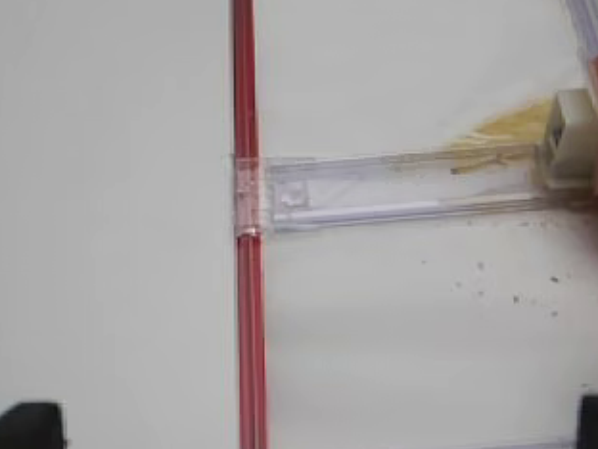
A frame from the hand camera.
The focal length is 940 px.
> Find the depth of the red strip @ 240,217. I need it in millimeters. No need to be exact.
403
